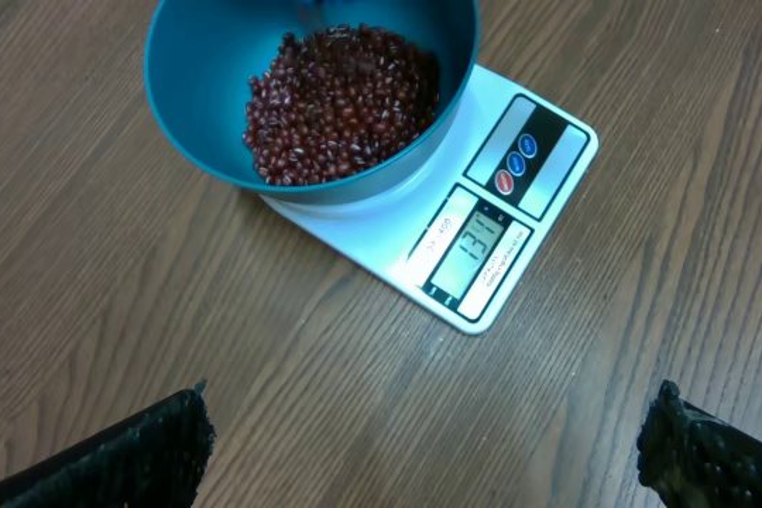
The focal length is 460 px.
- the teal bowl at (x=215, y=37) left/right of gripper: left
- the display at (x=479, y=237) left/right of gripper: right
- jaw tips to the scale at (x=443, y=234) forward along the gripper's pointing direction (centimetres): 18
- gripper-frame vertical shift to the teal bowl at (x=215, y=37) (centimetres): up by 7
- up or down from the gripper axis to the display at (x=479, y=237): down
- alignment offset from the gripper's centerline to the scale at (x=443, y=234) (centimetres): right by 1, then down by 4
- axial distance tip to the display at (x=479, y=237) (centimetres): 18
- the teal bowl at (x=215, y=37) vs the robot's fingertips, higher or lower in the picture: higher
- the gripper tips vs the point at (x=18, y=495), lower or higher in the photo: higher
